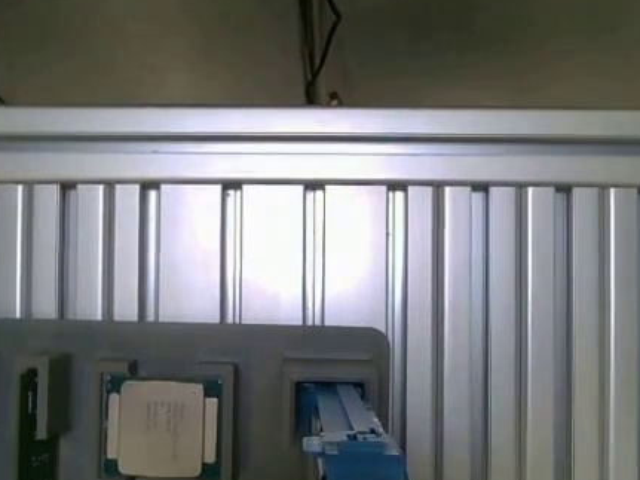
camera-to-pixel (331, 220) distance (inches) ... 11.1
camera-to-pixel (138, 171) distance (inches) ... 11.1
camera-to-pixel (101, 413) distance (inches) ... 9.9
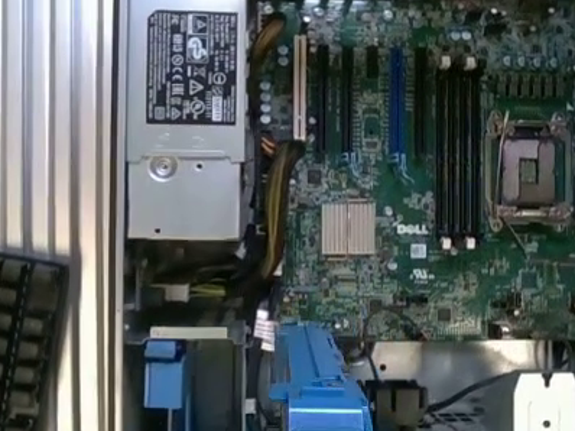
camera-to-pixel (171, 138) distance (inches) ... 12.6
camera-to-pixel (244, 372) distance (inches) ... 16.5
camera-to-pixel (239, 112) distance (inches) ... 12.8
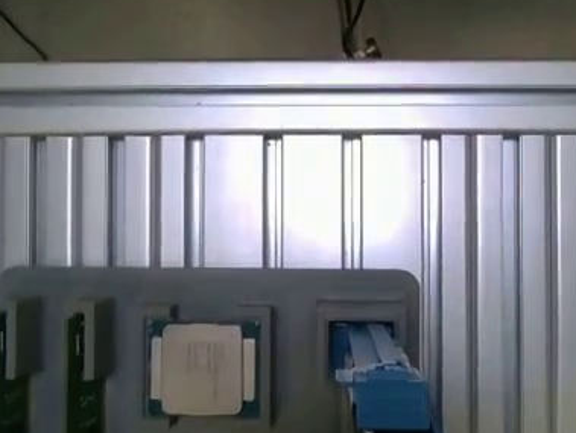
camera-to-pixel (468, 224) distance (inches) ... 11.4
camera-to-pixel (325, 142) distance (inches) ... 11.8
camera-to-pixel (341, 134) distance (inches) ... 11.8
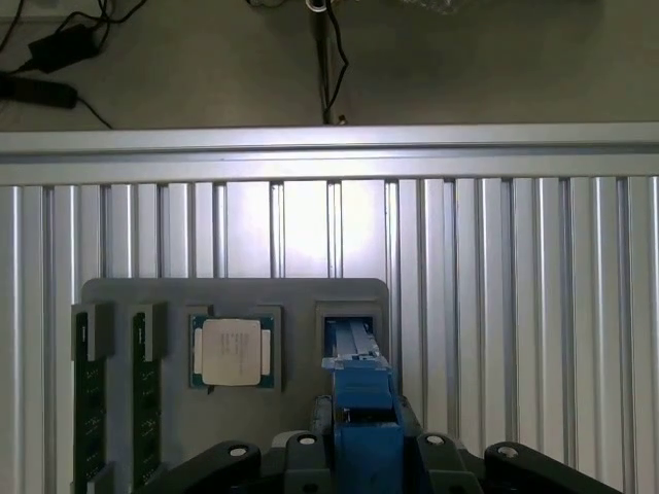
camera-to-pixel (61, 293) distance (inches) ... 11.0
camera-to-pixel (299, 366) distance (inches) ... 10.5
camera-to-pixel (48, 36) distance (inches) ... 43.8
